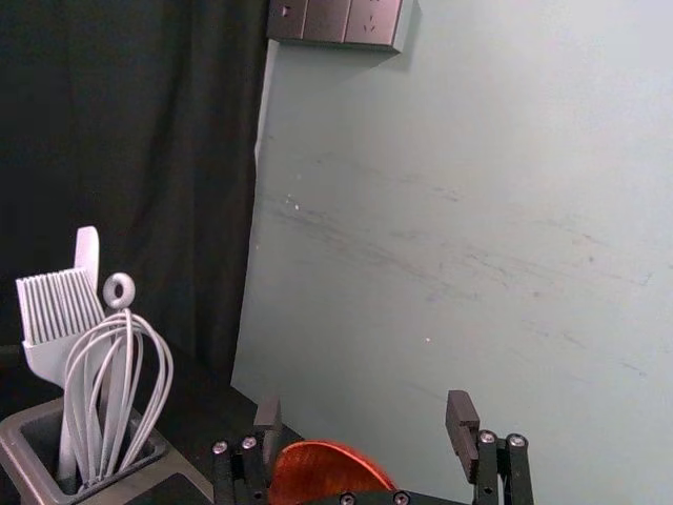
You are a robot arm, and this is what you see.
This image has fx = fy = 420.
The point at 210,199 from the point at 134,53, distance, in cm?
~28.0 cm
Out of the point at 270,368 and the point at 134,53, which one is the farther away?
The point at 270,368
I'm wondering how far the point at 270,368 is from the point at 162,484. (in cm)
~72.0 cm
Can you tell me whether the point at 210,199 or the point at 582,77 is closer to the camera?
The point at 582,77
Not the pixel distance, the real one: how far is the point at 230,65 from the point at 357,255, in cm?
~41.4 cm
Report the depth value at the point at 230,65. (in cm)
~74.9 cm
